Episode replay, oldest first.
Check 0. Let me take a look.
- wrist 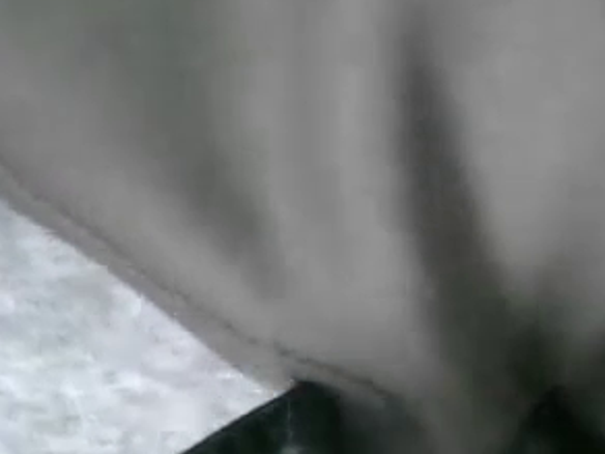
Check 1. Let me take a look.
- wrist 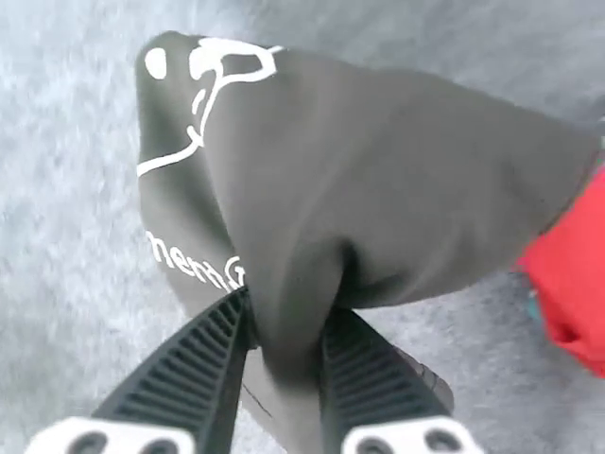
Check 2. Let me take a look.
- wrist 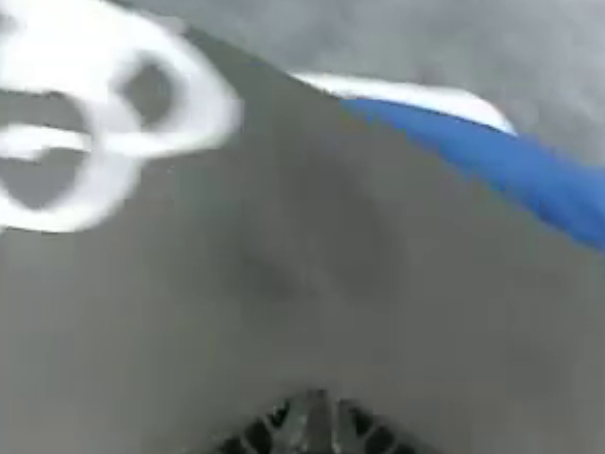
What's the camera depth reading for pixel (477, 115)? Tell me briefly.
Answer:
21.8 cm, roughly.
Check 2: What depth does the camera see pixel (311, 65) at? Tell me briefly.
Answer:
The depth is 22.6 cm.
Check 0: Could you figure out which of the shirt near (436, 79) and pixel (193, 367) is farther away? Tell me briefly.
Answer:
Pixel (193, 367) lies farther out.
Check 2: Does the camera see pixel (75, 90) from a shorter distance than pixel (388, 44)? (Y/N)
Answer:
Y.
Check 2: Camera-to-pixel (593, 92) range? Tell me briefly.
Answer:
It's about 22.6 cm away.
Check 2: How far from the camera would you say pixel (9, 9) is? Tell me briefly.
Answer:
Somewhere near 17.2 cm.
